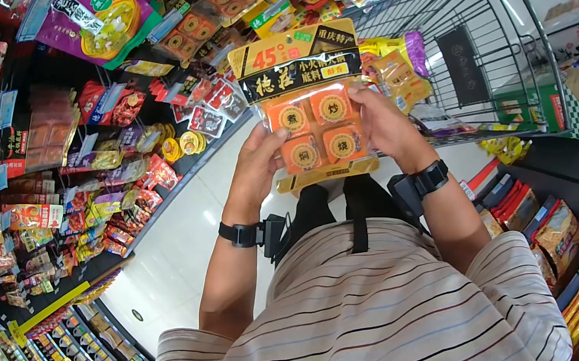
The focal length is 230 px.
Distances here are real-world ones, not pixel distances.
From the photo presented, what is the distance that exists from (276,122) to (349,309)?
27.3 centimetres

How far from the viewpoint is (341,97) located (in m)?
0.320

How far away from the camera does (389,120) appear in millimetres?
296

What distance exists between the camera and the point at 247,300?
0.351m

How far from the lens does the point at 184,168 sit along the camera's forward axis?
1.269 metres

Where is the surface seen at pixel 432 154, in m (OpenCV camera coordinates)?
(0.210, -0.038, 0.295)

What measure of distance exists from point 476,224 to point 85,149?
2.795 ft

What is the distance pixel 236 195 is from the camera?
34.6 centimetres

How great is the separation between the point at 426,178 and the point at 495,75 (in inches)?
22.55

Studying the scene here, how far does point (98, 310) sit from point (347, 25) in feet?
13.097

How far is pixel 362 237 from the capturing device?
35.1cm

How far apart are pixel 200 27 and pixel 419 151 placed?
23.99 inches

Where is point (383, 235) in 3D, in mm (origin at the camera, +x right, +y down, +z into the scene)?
(156, 92, 360)

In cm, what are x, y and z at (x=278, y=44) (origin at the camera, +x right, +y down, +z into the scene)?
(-1.6, -19.7, 29.6)

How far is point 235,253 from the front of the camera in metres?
0.346

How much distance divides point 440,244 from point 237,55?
1.402 feet

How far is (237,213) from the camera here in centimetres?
34.6

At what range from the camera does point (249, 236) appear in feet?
1.161
